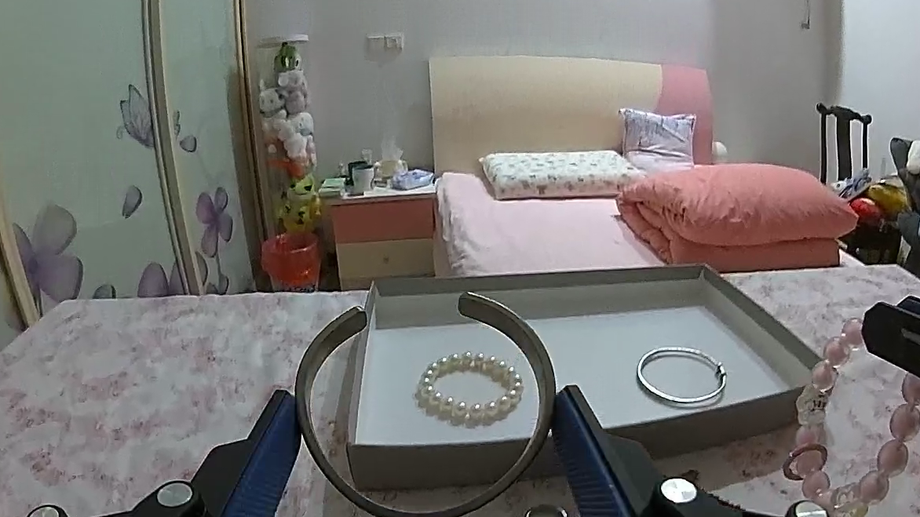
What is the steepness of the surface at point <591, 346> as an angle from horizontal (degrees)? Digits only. 1
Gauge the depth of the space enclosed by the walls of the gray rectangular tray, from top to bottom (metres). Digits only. 0.032
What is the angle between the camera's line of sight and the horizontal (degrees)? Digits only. 21
